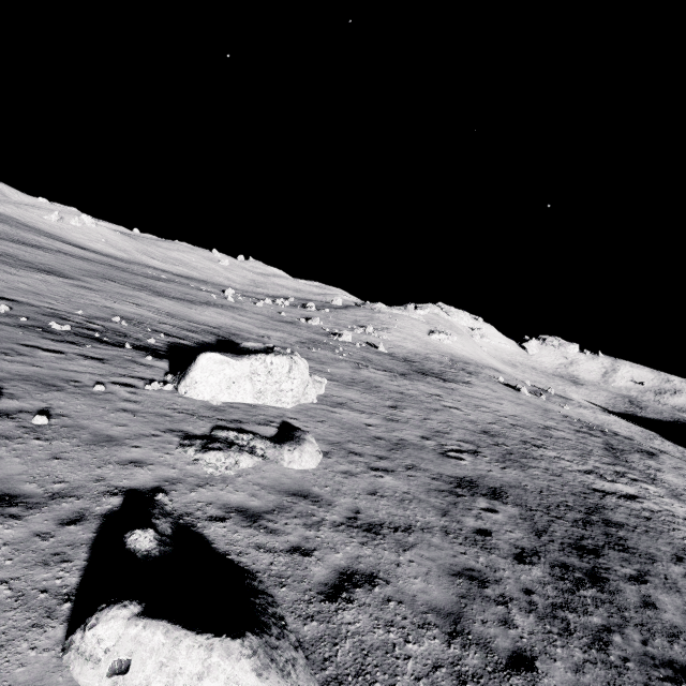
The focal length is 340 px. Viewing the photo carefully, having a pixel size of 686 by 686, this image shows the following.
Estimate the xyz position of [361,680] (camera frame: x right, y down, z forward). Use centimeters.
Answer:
(25, 454, 462)

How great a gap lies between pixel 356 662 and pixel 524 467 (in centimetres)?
1551

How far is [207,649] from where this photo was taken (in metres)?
3.82

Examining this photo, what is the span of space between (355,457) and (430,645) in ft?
22.1

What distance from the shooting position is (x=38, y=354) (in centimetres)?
1163

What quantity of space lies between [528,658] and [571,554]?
5.65 metres

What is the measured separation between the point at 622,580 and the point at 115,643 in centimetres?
1219

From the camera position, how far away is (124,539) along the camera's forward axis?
532 centimetres

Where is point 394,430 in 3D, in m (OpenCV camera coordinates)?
(2.59, 4.35, 17.08)

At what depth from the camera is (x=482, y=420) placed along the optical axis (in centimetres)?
2514

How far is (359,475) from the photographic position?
10.8 meters

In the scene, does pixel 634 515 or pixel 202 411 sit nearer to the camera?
pixel 202 411

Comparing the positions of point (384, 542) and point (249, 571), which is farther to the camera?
point (384, 542)

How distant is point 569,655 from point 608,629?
1905 millimetres

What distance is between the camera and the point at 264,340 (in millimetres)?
31125

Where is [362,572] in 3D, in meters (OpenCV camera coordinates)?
(0.38, 4.42, 6.60)

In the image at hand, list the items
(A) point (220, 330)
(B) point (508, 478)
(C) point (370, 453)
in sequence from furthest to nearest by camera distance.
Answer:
1. (A) point (220, 330)
2. (B) point (508, 478)
3. (C) point (370, 453)

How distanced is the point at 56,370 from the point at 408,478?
11987mm

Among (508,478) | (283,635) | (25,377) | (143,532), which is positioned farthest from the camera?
(508,478)

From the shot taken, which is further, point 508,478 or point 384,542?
point 508,478

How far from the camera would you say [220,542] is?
620 cm

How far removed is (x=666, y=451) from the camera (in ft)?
143

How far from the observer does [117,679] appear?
12.1 ft
